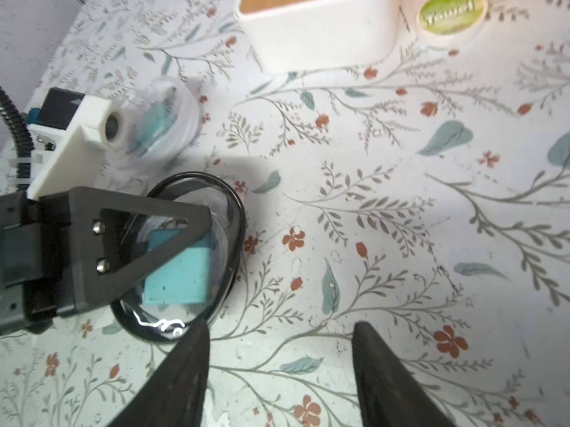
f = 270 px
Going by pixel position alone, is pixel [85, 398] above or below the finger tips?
below
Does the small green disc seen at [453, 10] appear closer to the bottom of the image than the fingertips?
no
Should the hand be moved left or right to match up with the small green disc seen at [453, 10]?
right
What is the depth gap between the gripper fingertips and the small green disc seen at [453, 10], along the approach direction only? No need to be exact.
about 17 cm
